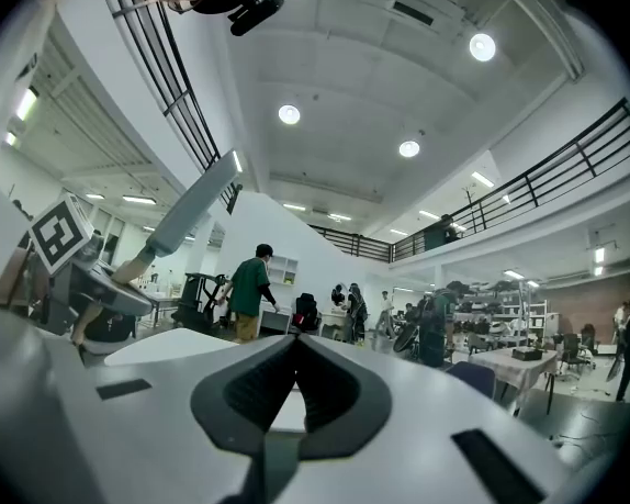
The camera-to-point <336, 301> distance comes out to 4.14 m.
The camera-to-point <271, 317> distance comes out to 3.76 m.
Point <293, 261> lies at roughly 4.03 m from the camera.
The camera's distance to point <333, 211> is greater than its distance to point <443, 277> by 4.88 m.
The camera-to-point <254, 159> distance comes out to 4.89 m.
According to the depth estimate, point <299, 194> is 7.81 m from the camera.
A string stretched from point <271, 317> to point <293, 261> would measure 1.48 m.
